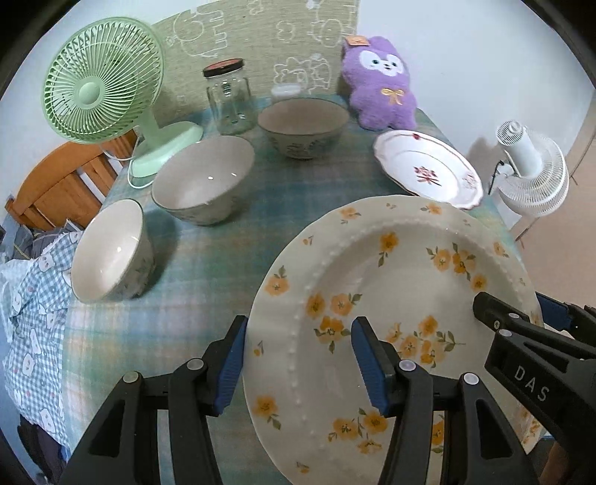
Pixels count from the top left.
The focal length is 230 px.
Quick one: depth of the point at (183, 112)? Along the camera's viewing axis, the point at (183, 112) is 41.1 centimeters out.
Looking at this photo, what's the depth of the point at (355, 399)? From where the picture was taken, the point at (355, 399) is about 10.9 centimeters away.
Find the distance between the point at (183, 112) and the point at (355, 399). distance from the point at (183, 112) to the point at (355, 399) is roughly 60.8 centimeters
